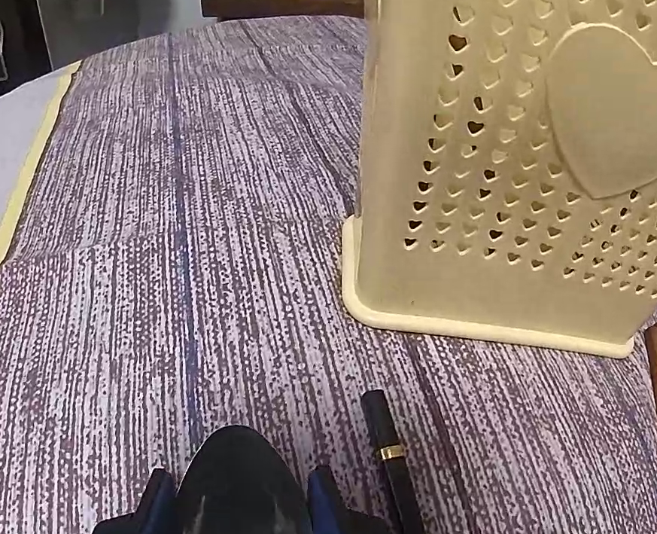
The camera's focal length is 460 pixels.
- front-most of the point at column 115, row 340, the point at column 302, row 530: the point at column 302, row 530
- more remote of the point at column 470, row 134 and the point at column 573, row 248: the point at column 573, row 248
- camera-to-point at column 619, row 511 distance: 4.7 inches
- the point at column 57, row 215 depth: 7.8 inches
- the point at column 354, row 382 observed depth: 5.8 inches
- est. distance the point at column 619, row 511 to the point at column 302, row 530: 4.5 inches
